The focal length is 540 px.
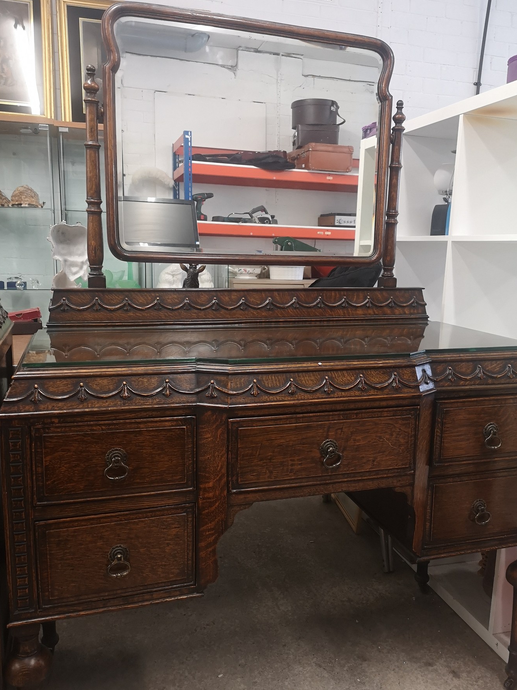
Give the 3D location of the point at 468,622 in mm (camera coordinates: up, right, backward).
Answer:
(-878, 663, -1668)

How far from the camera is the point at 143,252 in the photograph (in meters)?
1.43

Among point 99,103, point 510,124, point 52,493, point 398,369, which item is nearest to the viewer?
point 52,493

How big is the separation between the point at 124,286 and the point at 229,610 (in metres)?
1.08

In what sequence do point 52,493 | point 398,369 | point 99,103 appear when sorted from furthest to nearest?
point 99,103 > point 398,369 > point 52,493

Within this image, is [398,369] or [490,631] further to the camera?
[490,631]

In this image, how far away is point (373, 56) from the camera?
5.13 feet

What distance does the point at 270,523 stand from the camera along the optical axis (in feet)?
7.51

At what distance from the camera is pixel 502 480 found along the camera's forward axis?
1.26m

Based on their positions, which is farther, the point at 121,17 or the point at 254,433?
the point at 121,17

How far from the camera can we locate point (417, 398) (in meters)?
1.14

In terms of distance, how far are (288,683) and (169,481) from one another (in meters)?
0.81

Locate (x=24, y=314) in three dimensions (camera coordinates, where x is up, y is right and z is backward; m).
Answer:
(0.13, -1.00, -2.32)

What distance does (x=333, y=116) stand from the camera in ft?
5.15

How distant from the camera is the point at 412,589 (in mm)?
1837

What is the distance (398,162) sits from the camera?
1.58 m

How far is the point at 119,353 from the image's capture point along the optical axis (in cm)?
108

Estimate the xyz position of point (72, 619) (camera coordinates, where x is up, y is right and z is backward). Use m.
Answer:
(-0.89, -0.60, -1.74)

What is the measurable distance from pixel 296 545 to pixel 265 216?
1295 mm

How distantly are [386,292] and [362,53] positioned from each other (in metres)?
0.69

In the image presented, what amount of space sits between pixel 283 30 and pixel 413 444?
3.82 ft

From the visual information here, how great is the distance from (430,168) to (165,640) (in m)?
1.88

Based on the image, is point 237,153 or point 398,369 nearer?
point 398,369
